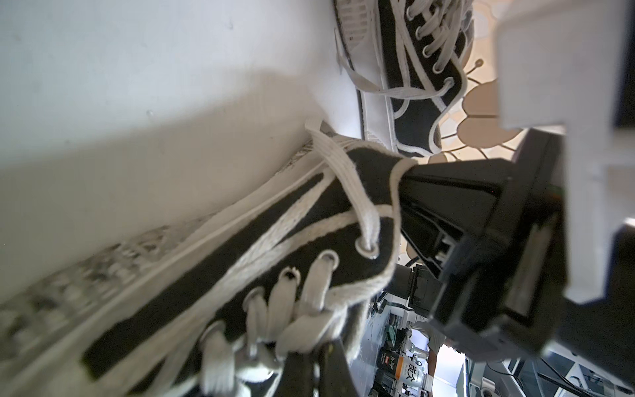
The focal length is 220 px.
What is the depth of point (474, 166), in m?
0.133
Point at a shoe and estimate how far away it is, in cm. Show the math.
Location: (406, 40)
Opposite edges: (351, 78), (465, 78)
Size in pixels = 465 − 351 = 114 px
True size ≈ 9.0 cm
Distance = focal length × true size / size in pixels = 220 × 9.0 / 114 = 17.4 cm
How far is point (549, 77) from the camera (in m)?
0.064
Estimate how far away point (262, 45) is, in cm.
10.8
